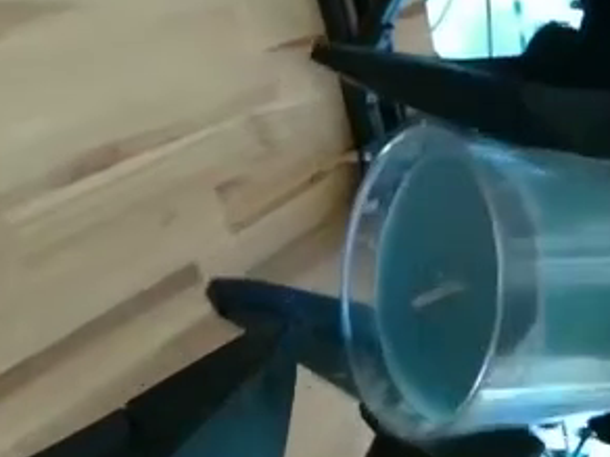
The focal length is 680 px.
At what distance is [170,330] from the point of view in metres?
0.528

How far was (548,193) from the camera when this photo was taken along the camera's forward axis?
101 mm

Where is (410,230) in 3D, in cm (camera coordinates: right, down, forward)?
(1.8, 0.0, 11.2)

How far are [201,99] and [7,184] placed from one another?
0.530 feet

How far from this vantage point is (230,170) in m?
0.569

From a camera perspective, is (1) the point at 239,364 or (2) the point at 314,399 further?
(2) the point at 314,399

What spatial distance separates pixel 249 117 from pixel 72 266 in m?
0.192

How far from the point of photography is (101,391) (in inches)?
19.24

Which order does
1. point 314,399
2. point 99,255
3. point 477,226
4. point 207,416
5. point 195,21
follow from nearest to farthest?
point 207,416
point 477,226
point 99,255
point 195,21
point 314,399

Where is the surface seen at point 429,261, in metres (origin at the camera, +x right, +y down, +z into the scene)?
(0.021, 0.005, 0.109)

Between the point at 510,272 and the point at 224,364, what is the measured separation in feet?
0.138

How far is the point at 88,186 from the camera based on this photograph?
0.480 m

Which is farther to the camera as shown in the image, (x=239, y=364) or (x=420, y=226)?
(x=420, y=226)

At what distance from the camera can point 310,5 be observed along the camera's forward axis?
2.079 ft

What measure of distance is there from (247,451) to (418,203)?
48 millimetres

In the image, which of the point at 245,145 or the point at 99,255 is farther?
the point at 245,145

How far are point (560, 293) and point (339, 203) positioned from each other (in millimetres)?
572

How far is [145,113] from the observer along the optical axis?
0.510 metres

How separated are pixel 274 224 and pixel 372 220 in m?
0.488

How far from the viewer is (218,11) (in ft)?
1.822

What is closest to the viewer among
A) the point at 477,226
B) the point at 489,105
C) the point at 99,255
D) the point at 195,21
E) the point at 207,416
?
the point at 207,416

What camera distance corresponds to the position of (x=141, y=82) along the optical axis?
50.7cm

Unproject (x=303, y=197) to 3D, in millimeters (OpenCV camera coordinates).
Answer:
(1, -29, 634)
